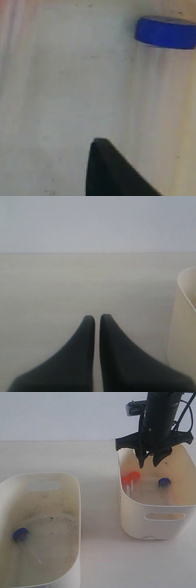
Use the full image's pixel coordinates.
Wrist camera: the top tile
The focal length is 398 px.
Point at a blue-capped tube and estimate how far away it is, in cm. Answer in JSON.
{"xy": [168, 32], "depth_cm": 21.7}
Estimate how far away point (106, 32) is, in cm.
24.2
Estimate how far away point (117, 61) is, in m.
0.244
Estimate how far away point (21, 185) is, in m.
0.250
